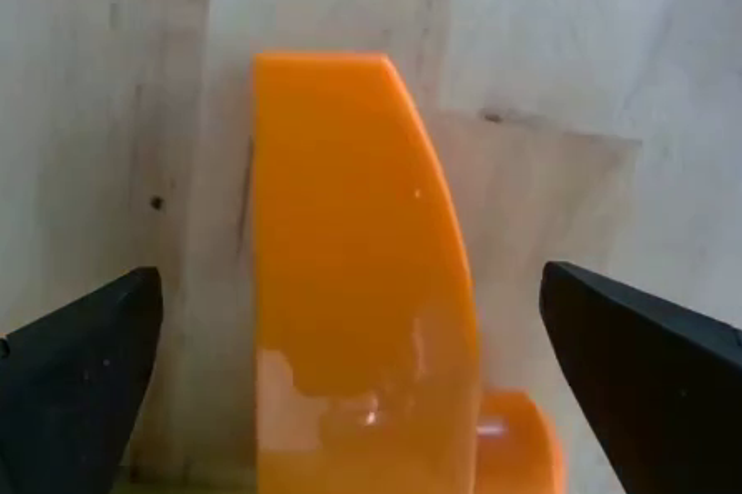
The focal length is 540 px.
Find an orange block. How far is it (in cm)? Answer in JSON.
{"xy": [356, 273], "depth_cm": 8.3}
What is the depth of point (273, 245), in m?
0.082
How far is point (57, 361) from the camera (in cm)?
7.0
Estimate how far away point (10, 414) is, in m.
0.061
